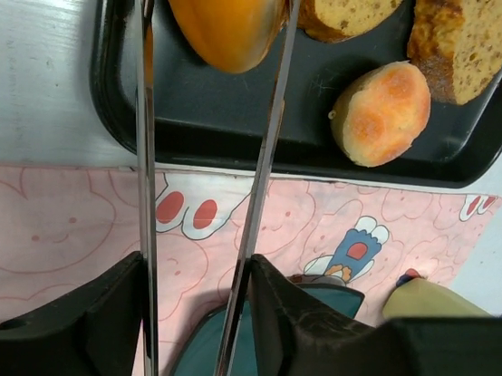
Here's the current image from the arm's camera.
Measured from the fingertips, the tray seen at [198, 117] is 0.089 m away.
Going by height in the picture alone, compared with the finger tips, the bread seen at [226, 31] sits higher.
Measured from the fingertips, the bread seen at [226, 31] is 0.096 m away.
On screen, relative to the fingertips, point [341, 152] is higher.
